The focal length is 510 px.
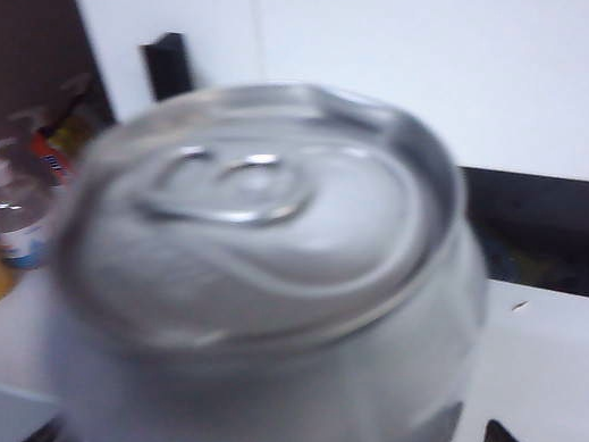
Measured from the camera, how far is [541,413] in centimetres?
15.7

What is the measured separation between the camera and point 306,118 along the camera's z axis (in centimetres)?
19.6

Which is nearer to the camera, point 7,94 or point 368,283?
point 368,283

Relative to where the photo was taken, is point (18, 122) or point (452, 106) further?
point (18, 122)

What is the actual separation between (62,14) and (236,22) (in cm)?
63.4

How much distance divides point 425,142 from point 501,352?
79 mm

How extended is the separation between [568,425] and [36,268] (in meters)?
0.62

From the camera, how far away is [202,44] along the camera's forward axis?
0.623ft

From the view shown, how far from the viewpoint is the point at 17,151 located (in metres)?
0.60

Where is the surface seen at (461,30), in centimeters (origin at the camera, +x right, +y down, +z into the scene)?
(5.2, -5.9, 15.8)

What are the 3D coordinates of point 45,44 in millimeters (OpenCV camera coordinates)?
(-315, -224, 683)

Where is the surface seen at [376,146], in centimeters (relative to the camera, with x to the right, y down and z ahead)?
(3.1, -2.9, 19.6)

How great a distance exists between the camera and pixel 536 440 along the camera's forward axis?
0.492 ft

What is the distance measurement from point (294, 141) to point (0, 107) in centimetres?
55.2

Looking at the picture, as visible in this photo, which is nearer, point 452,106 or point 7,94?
point 452,106

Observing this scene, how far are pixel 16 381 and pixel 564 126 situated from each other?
543 millimetres

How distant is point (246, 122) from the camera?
206 mm

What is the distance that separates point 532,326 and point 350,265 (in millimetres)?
71

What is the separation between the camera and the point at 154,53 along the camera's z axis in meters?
0.18

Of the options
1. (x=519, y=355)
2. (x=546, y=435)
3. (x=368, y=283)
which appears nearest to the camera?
(x=546, y=435)

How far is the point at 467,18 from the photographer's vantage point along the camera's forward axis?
15.6 cm

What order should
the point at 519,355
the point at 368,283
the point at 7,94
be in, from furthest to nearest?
the point at 7,94, the point at 368,283, the point at 519,355

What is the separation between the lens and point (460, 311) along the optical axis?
0.19 metres
